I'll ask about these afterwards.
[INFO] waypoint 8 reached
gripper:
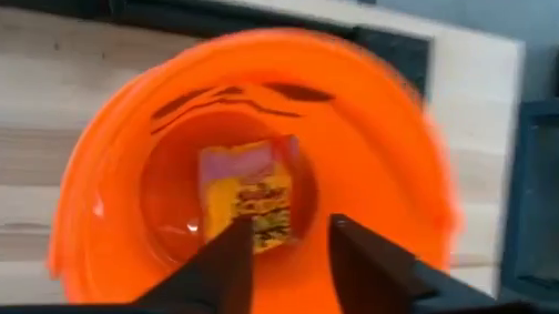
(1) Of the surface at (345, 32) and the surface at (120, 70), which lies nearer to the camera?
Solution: The surface at (120, 70)
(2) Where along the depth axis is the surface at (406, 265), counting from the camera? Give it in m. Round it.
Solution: Roughly 0.07 m
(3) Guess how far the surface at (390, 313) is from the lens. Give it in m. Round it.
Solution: Roughly 0.07 m
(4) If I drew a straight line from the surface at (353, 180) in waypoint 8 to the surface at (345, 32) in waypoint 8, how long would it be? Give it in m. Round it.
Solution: Roughly 0.12 m
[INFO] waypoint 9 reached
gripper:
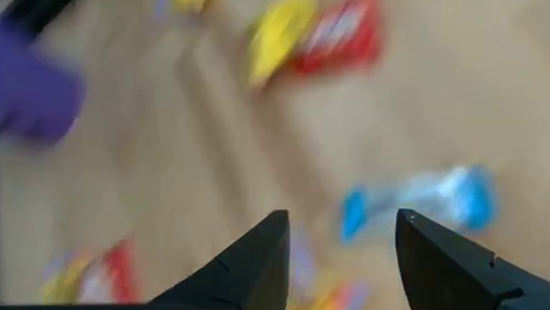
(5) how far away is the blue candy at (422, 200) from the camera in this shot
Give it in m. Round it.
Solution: Roughly 0.23 m
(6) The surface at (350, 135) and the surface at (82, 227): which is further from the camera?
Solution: The surface at (82, 227)
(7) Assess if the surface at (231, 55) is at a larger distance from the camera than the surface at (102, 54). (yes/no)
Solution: No
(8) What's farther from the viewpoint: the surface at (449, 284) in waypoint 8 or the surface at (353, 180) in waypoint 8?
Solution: The surface at (353, 180) in waypoint 8
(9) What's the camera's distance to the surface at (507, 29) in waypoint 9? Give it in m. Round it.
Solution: Roughly 0.24 m
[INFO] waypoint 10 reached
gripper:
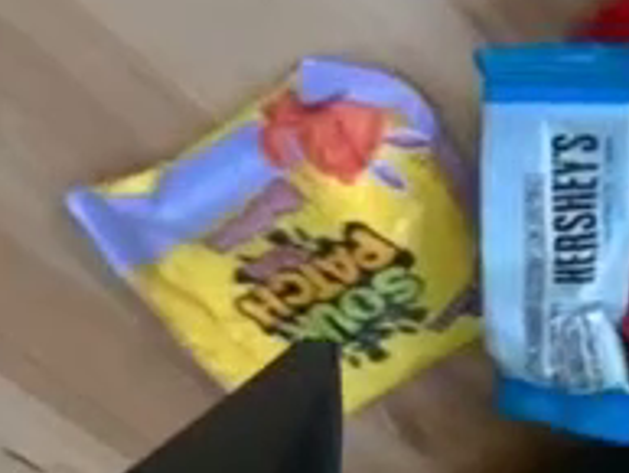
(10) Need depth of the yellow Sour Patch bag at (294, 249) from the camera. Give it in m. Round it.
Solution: Roughly 0.22 m
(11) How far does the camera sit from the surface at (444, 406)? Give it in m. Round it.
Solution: Roughly 0.25 m
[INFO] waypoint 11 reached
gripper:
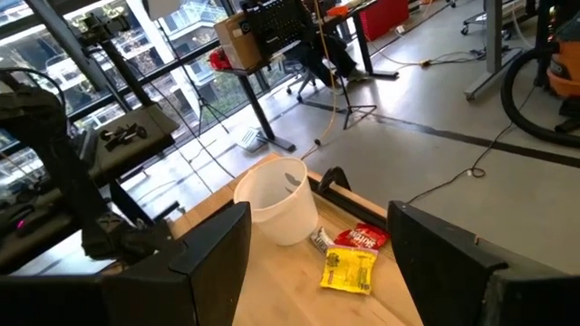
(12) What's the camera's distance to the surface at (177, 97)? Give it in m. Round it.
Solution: Roughly 3.40 m
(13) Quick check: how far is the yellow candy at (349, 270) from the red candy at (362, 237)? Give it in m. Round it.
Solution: Roughly 0.06 m
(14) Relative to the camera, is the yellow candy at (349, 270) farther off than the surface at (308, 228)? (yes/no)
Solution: No
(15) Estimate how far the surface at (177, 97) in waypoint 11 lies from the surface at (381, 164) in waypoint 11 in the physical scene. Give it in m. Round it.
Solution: Roughly 2.52 m
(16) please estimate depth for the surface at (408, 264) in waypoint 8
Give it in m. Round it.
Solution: Roughly 0.07 m
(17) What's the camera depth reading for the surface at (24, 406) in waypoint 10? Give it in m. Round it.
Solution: Roughly 0.25 m
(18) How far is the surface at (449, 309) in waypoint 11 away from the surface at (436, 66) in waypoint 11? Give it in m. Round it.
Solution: Roughly 3.27 m
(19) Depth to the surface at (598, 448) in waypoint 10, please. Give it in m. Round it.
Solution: Roughly 0.24 m
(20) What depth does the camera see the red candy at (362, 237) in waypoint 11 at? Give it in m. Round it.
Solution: Roughly 0.49 m
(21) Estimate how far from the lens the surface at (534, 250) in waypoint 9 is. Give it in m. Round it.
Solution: Roughly 0.21 m
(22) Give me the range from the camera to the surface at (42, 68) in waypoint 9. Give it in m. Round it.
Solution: Roughly 0.43 m
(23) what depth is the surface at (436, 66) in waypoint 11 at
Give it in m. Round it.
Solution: Roughly 2.89 m
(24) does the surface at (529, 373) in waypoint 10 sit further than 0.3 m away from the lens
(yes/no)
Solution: No
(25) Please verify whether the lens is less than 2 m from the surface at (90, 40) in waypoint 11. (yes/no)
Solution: Yes
